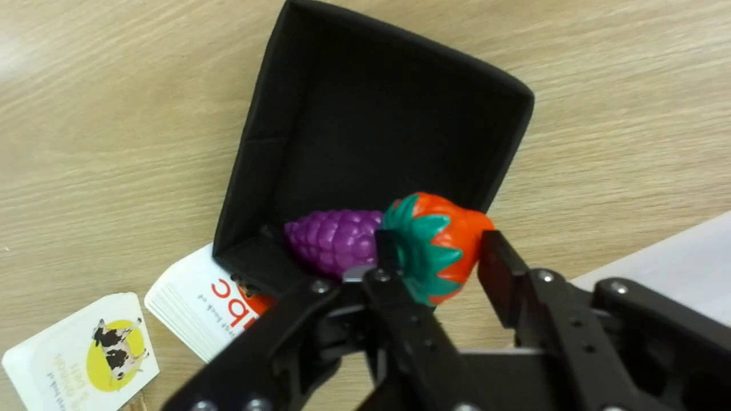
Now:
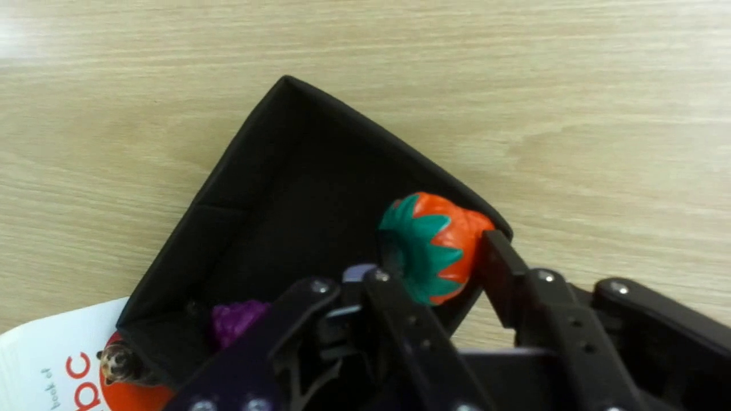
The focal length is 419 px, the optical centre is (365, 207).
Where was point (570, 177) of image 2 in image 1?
out of view
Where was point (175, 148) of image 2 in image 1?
[217, 93]
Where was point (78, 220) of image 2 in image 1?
[164, 187]
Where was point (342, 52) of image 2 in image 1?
out of view
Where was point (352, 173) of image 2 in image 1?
[384, 52]
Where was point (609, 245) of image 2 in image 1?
[661, 25]
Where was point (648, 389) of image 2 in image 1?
on the gripper
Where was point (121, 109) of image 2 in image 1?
[157, 75]
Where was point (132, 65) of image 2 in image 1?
[149, 30]
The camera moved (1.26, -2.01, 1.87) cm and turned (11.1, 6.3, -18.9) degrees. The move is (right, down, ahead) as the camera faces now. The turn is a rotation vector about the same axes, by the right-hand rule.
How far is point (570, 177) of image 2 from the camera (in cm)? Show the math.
Match in image 1: out of view, so can't triangulate
Depth by eye ~ 23.5 cm
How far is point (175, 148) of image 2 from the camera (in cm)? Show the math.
Match in image 1: (217, 93)
Lens distortion: small
Corrected for the turn = (217, 93) rotated by (-11.1, -6.3, 18.9) degrees = (204, 124)
Disparity in x = 204 - 175 = 29 px
Pixels from centre = 204 - 365 = -161 px
Depth = (focal length * move right - pixels from centre * move ahead) / disparity = (419 * 1.26 - (-161) * 1.87) / 29 = (527.94 - (-301.07)) / 29 = 829.01 / 29 = 28.6 cm
